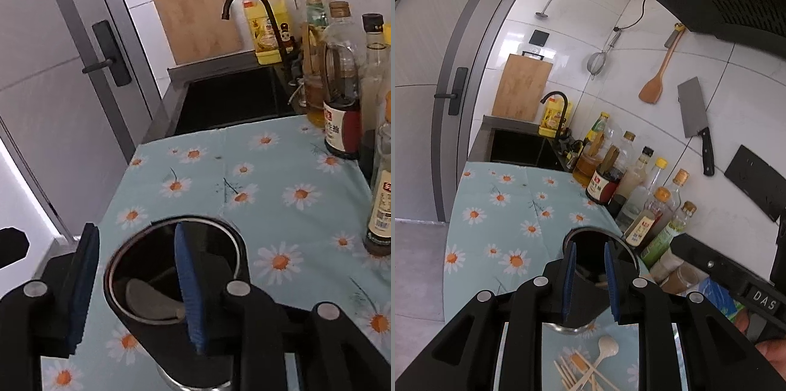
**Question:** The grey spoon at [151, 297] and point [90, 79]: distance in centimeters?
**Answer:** 116.7cm.

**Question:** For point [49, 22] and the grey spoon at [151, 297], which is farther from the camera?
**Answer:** Point [49, 22].

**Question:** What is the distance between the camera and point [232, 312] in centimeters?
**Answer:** 8.2cm.

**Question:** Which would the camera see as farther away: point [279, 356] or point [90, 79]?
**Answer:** Point [90, 79].

